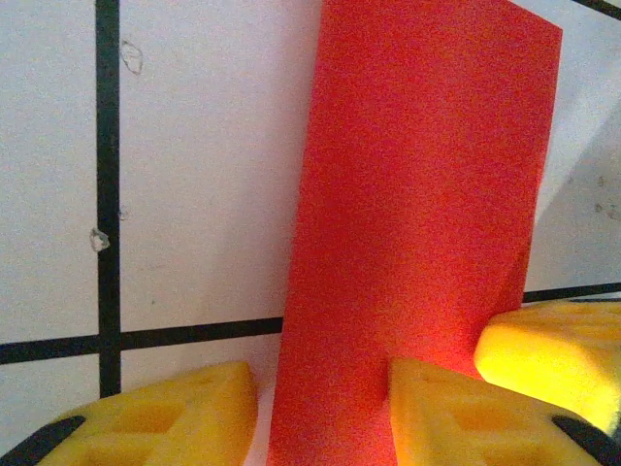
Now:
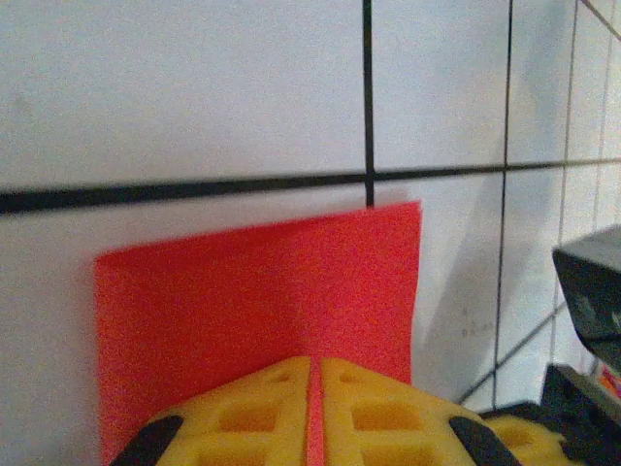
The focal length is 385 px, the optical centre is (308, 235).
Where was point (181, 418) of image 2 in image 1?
on the gripper
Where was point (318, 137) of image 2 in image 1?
out of view
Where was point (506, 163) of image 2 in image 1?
out of view
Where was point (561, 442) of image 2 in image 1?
out of view
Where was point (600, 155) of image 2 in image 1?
out of view
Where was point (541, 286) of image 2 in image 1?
out of view
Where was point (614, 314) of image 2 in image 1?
out of view
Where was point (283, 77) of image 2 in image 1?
out of view
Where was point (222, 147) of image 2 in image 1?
out of view
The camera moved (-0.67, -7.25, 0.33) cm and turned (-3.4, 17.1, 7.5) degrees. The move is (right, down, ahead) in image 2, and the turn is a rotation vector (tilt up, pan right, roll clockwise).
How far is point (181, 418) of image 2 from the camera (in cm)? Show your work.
Match in image 1: it moves with the camera, so can't triangulate
Depth by eye ≈ 6.3 cm
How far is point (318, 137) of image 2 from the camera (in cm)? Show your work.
Match in image 1: out of view, so can't triangulate
Depth by eye ≈ 9.5 cm
